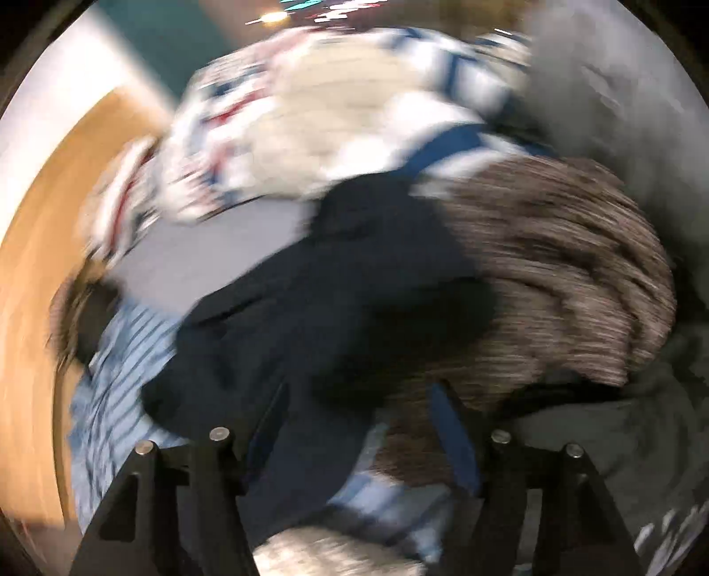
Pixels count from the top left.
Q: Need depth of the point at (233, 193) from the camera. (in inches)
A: Around 17.3 in.
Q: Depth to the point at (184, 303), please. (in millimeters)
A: Around 401 mm.
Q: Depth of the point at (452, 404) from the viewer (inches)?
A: Around 3.4 in.
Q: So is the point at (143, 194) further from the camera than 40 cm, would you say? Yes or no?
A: Yes.
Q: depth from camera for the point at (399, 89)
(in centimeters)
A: Around 20.9 cm.
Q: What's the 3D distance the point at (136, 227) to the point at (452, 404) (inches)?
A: Around 35.0 in.
